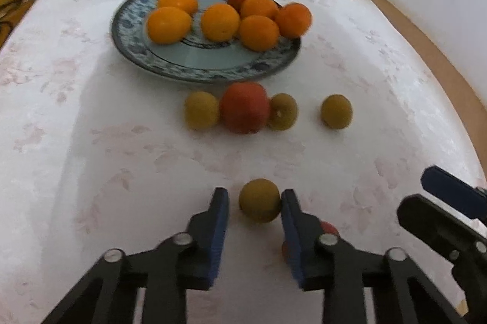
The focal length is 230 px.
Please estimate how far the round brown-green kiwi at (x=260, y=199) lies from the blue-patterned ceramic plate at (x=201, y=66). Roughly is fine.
11 cm.
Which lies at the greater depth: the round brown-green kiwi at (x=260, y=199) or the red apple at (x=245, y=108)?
The red apple.
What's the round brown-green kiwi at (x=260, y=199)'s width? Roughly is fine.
2 cm.
